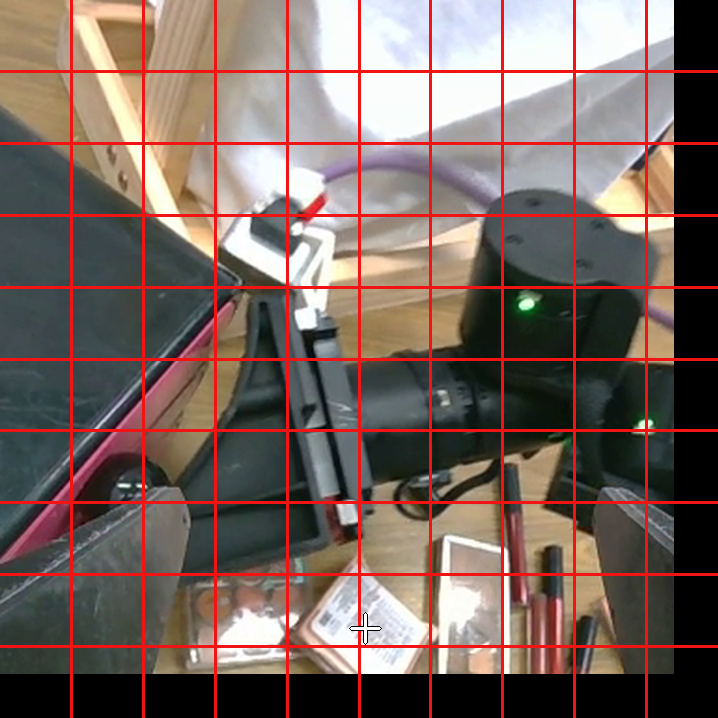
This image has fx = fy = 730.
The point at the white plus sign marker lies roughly 28.1 centimetres from the fingertips.
